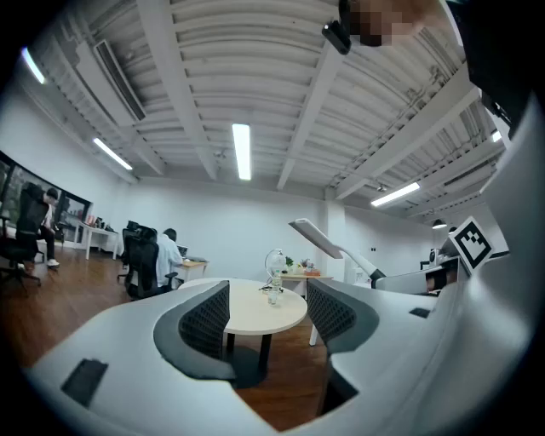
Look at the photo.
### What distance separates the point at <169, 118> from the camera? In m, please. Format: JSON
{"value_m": 1.586}

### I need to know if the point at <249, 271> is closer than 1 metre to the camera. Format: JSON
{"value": false}

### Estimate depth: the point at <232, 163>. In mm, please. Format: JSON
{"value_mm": 2962}

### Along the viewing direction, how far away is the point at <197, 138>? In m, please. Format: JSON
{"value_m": 1.809}

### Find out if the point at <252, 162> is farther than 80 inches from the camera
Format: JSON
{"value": true}

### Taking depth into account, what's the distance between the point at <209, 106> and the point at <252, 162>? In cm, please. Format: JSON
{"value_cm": 152.0}

